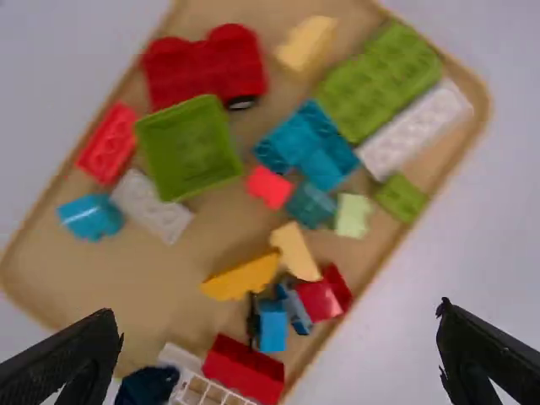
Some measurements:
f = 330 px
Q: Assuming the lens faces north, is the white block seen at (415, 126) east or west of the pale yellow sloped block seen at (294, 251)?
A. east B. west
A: A
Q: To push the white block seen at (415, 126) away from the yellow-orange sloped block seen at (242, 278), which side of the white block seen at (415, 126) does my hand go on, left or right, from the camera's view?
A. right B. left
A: B
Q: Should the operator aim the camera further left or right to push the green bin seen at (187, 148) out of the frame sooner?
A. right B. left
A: A
